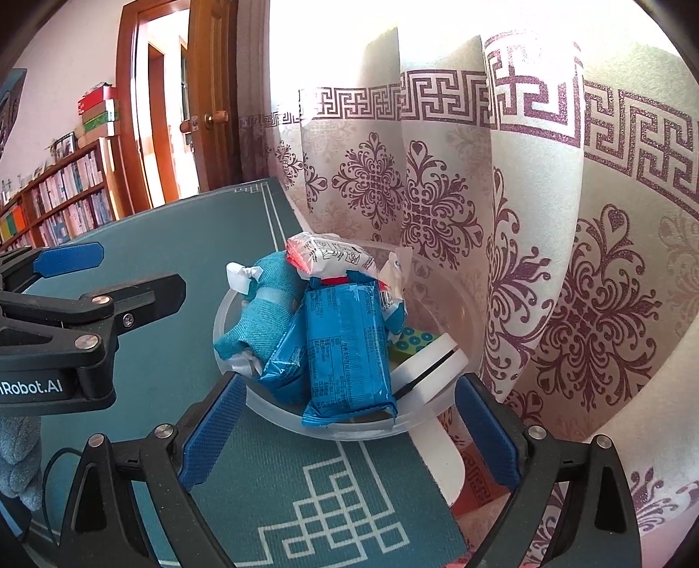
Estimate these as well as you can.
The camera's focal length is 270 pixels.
Can you estimate how far the teal cloth pouch located at 260,315 is from the white round case located at 437,364? (Unit: millimeters) Use a full sentence. Answer: In the real scene, the white round case located at 437,364 and the teal cloth pouch located at 260,315 are separated by 118 mm, point to point.
Tell me the distance between the camera and the white round case located at 437,364. (Unit: millimeters) Use a full sentence. Answer: The z-distance from the camera to the white round case located at 437,364 is 156 mm.
Quick one: depth of the spot at 461,166? (Unit: millimeters) Use a full sentence. Answer: The distance from the camera to the spot at 461,166 is 205 mm.
Need the camera-distance difference: the green table mat located at 171,244 minus the teal cloth pouch located at 260,315. (Unit: millimeters) Use a full sentence. Answer: The green table mat located at 171,244 is more remote from the camera than the teal cloth pouch located at 260,315 by 224 mm.
does the spot at 124,305 sit further than 50 mm away from the lens
Yes or no? Answer: yes
For this image, determine the depth of the spot at 151,437. (Unit: millimeters) Use a full sentence. Answer: The depth at the spot at 151,437 is 57 mm.
Let me check the distance from the green table mat located at 171,244 to the spot at 151,437. (Unit: millimeters) Use a full sentence. Answer: From the green table mat located at 171,244 to the spot at 151,437 it is 438 mm.
Tell me the distance between the camera and the spot at 528,435. (Unit: millimeters) Use a full sentence. Answer: The spot at 528,435 is at a depth of 60 mm.
